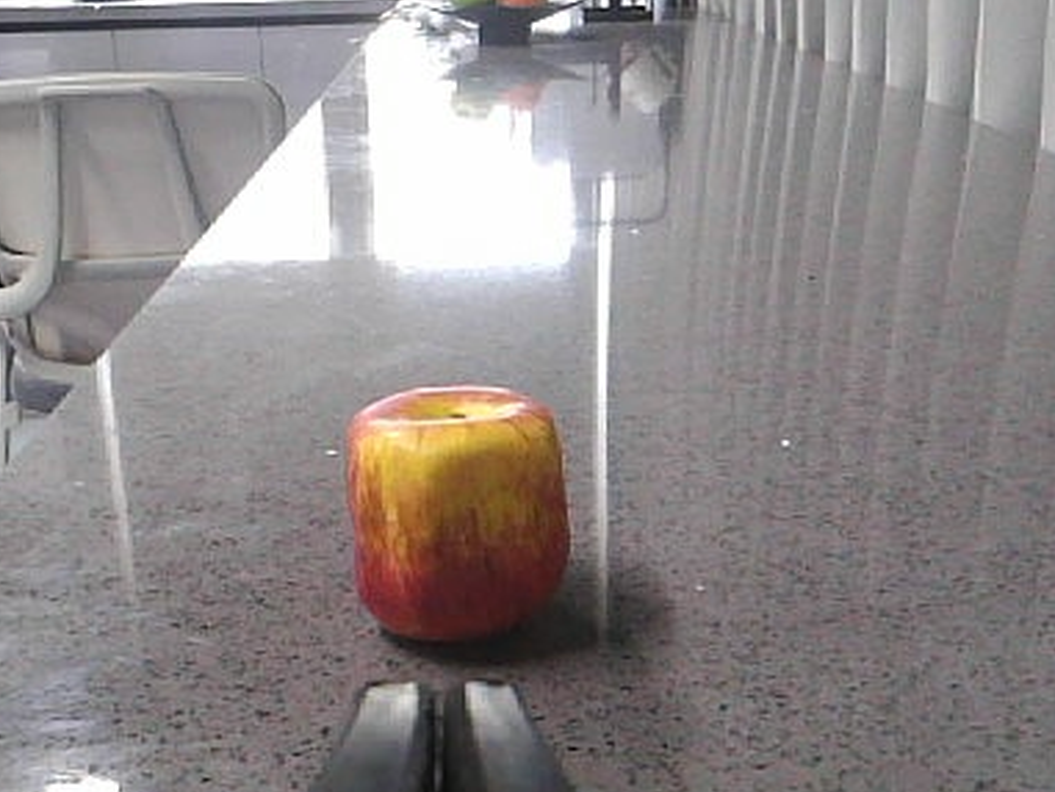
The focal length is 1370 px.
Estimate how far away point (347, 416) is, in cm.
58.8
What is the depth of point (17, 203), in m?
1.871
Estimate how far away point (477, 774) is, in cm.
10.4
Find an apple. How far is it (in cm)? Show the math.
Location: (458, 519)
Endpoints: (449, 389), (468, 640)
Apparent size = sqrt((468 - 449)^2 + (640 - 389)^2) = 252 px
Physical size ≈ 7.4 cm
Distance from the camera = focal length * physical size / apparent size = 1370 * 7.4 / 252 = 40.2 cm
